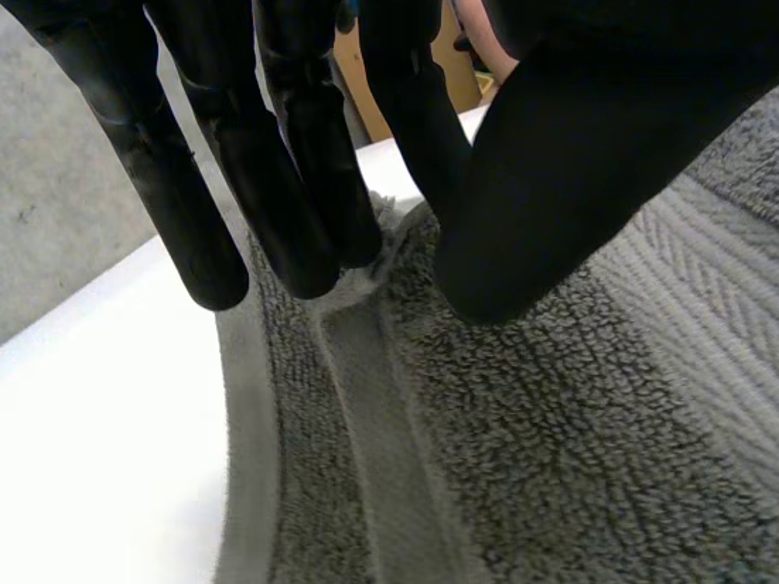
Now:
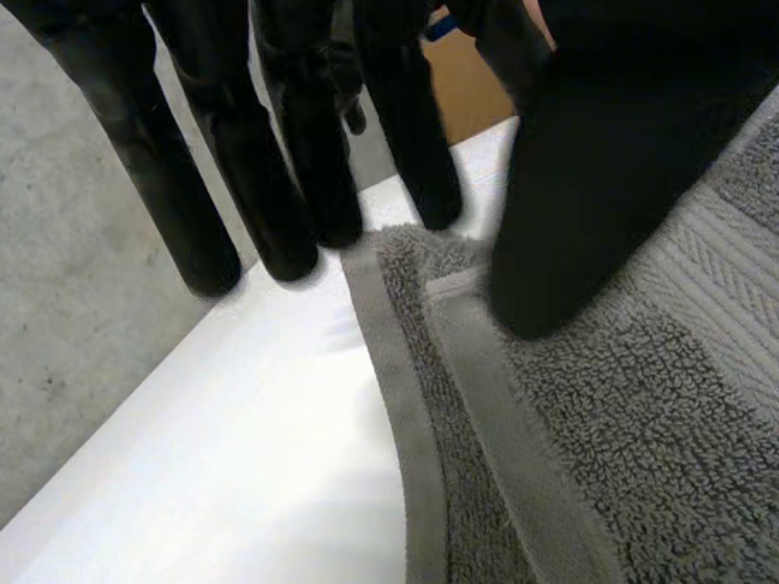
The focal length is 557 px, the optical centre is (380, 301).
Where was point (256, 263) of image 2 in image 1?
[151, 239]
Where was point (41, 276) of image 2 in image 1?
out of view
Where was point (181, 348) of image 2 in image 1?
[45, 320]
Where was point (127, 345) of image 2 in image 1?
out of view
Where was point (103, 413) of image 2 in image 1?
out of view
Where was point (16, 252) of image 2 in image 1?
out of view
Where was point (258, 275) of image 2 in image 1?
[149, 250]
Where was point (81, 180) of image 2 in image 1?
out of view
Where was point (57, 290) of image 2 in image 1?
out of view
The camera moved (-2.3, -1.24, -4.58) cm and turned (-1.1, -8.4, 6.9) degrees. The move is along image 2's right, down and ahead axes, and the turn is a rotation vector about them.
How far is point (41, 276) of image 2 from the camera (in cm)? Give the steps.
In image 1: out of view, so can't triangulate
Depth ≈ 65.1 cm
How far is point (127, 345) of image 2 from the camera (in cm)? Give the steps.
In image 1: out of view, so can't triangulate
Depth ≈ 70.5 cm
